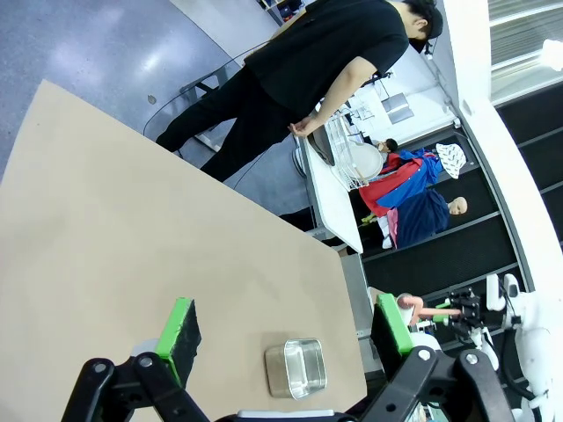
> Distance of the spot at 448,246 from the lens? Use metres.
4.06 m
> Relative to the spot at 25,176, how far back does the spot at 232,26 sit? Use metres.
2.83 m
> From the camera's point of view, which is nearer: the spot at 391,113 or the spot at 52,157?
the spot at 52,157
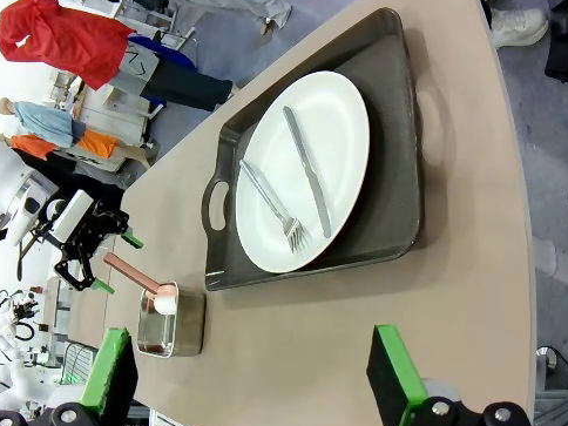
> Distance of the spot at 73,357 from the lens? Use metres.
2.46 m
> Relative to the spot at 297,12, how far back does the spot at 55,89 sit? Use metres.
2.19 m
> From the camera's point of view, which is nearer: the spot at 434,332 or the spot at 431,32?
the spot at 434,332
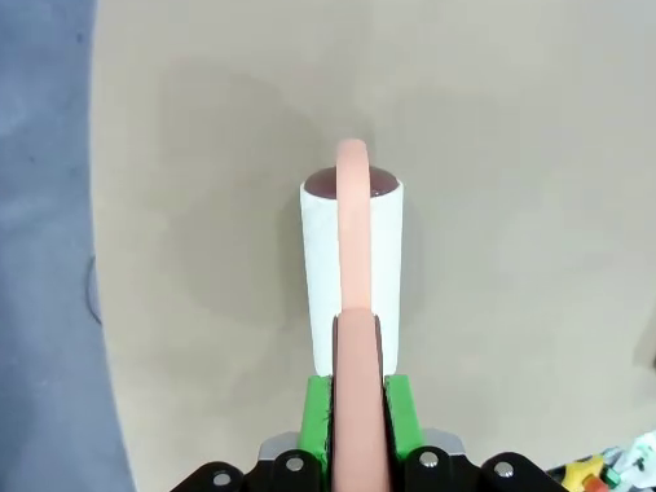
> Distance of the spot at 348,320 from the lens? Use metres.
0.16 m
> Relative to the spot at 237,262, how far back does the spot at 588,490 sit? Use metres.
0.41 m
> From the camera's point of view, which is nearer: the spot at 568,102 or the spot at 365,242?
the spot at 365,242
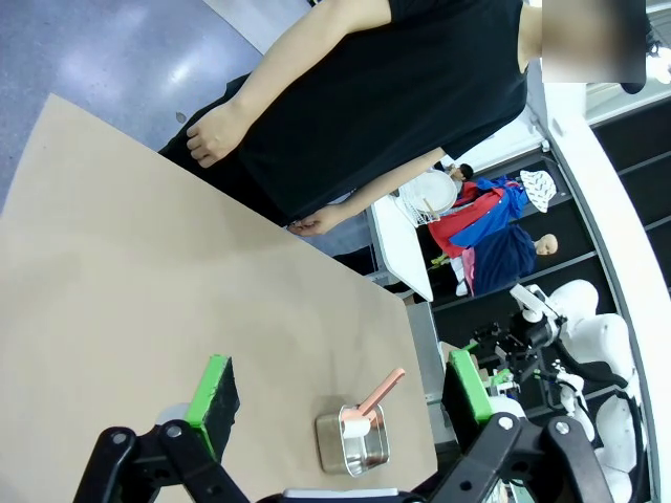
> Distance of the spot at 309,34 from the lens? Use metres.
0.50 m
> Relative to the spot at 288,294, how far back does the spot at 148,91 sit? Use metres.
1.05 m
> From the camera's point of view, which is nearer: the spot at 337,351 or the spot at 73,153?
the spot at 73,153
